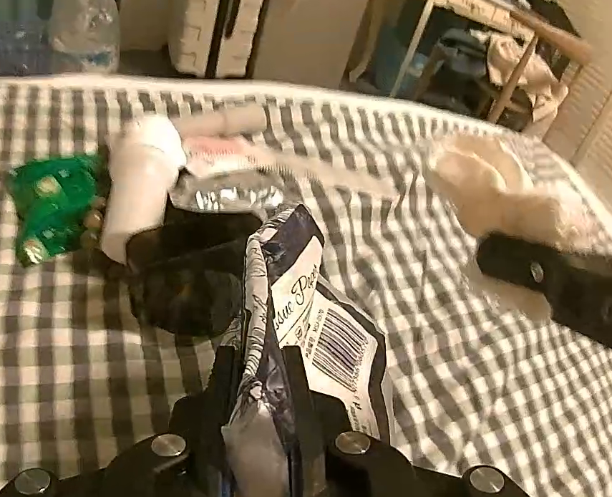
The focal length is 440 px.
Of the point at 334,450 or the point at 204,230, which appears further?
the point at 204,230

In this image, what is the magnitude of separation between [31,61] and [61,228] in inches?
50.29

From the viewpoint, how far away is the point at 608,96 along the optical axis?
65.10 inches

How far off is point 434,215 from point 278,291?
265 millimetres

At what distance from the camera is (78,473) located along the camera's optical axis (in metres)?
0.163

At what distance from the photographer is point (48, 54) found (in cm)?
112.7

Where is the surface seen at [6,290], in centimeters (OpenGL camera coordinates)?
(-16.5, -2.4, -20.5)

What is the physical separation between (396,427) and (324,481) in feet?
0.577

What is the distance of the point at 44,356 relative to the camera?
192 millimetres

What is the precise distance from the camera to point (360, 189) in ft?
1.130

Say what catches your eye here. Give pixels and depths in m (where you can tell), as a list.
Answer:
- crumpled tissue paper pack (308, 301)
- white bottle (139, 180): 0.226 m
- green packet (54, 202): 0.234 m
- silvery foil pouch (228, 190): 0.243 m

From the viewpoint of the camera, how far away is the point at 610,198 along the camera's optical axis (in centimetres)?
174.6

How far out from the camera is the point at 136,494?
0.061m

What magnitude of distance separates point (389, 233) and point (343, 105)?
0.505 ft

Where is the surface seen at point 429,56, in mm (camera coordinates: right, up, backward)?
(504, 747, -1583)

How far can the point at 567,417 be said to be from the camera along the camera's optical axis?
0.879 ft

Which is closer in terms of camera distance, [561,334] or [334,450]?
[334,450]

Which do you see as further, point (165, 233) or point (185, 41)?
point (185, 41)
